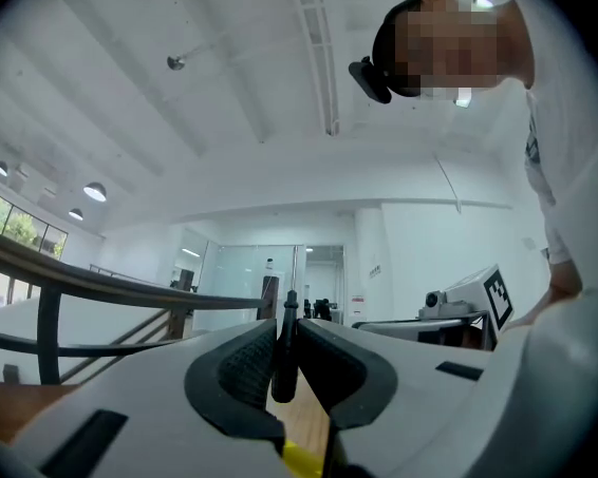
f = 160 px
(1) Estimate the real-world distance between the point at 360,284 and the point at 396,136. Use feet. A rough figure will do. Leave out the unit.
Solution: 10
(2) From this vantage point, how far off is the point at 396,136? Use feet. A rough figure will do. Leave out the unit.
Solution: 8
(3) From the camera's point of view, is the point at 224,224 or the point at 354,240 farther away?
Solution: point at 224,224
(4) What's the range from the camera to the point at 360,284? Use feet. A rough figure will do. Leave out the unit.
Solution: 11
(5) Please compare the point at 219,130 and the point at 390,183 and say which is nearer to the camera.
Solution: point at 390,183
(6) In the actual world, the point at 390,183 is how far from the point at 219,130? Use feet. A rough figure will do. Leave out the unit.
Solution: 11
